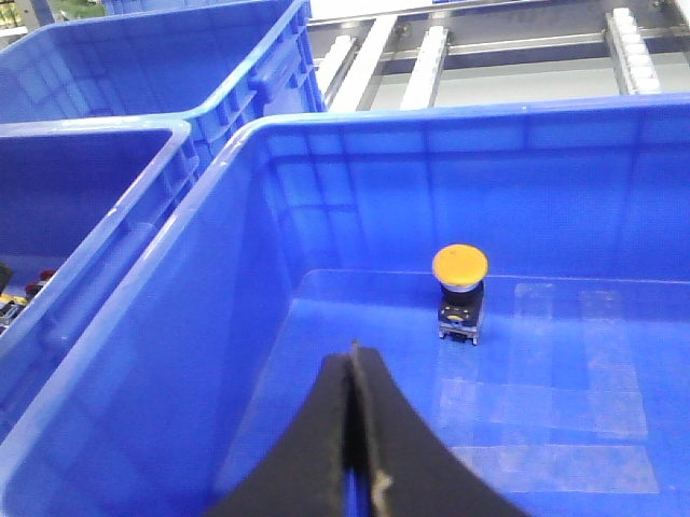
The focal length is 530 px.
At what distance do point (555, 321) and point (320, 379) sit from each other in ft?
1.120

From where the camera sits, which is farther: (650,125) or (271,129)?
(271,129)

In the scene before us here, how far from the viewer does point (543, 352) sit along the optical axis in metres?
0.380

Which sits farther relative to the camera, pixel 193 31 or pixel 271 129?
pixel 193 31

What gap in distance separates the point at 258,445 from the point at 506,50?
78.7 centimetres

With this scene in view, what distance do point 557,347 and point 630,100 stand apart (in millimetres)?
172

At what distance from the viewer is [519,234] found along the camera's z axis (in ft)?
1.338

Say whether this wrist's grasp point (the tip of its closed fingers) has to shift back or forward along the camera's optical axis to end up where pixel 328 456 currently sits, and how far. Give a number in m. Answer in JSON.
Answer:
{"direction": "back", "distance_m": 0.042}

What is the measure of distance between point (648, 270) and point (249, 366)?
308 mm

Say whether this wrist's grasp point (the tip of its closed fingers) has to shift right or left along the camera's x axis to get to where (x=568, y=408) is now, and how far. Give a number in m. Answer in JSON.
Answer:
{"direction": "right", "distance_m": 0.140}

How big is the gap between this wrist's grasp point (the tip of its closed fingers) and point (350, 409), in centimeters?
2.6

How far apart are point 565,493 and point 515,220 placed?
0.188 m

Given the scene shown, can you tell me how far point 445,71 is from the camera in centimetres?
94.3

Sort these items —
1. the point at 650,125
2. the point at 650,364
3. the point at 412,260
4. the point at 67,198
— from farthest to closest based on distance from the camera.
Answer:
the point at 67,198
the point at 412,260
the point at 650,364
the point at 650,125

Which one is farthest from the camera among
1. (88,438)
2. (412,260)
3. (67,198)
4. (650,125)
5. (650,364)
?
(67,198)

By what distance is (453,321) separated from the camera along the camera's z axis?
0.387 m

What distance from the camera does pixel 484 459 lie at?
12.78 inches

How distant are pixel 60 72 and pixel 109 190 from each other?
1.342 ft

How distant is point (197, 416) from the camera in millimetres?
330

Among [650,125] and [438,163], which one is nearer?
[650,125]

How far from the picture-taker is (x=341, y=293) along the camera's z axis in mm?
461

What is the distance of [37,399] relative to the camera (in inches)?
9.19

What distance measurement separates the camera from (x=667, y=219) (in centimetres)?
36.8

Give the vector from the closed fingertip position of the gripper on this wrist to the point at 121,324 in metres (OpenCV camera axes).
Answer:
(-0.115, 0.007, 0.150)

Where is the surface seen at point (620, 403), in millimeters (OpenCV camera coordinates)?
(173, 100, 340)

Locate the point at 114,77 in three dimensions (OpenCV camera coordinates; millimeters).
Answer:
(-341, -248, 777)

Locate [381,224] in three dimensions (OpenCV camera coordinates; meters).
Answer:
(0.026, -0.019, 0.434)
